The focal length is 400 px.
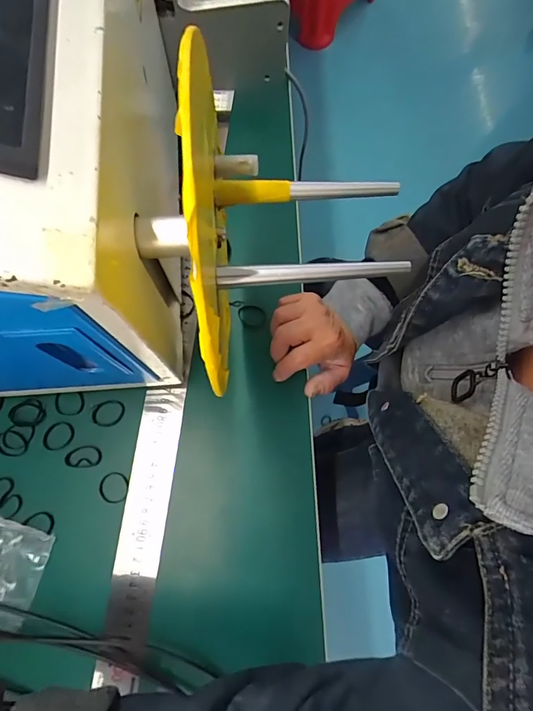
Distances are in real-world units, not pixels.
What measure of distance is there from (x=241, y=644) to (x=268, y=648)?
2.3 cm

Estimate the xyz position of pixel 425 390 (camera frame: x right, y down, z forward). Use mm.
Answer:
(116, 26, 294)

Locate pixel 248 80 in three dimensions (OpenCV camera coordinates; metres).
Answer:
(-0.020, -0.297, 0.434)

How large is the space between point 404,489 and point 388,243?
26.9cm

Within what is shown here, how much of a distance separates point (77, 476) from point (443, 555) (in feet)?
1.012

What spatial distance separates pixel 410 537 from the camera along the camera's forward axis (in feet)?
0.726

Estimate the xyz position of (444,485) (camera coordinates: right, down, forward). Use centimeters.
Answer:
(8.8, 6.5, 19.9)

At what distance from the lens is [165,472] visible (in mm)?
368

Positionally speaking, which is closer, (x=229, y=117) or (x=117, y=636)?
(x=117, y=636)

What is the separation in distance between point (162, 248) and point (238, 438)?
8.16 inches

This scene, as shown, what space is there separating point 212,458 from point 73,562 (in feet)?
0.477

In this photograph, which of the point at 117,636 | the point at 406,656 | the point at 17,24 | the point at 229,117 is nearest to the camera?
the point at 17,24

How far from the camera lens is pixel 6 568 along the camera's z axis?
339 millimetres

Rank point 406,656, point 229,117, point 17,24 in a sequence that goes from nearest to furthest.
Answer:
point 17,24, point 406,656, point 229,117

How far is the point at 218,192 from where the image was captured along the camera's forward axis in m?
0.253

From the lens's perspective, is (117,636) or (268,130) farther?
(268,130)

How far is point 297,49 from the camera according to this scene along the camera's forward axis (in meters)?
1.293

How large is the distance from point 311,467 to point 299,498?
32 mm

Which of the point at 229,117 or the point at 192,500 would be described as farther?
the point at 229,117

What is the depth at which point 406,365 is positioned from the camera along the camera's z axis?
31.1 cm

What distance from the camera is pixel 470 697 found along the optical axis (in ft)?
0.510

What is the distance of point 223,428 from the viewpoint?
38.5 cm

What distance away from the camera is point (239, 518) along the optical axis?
1.229 feet
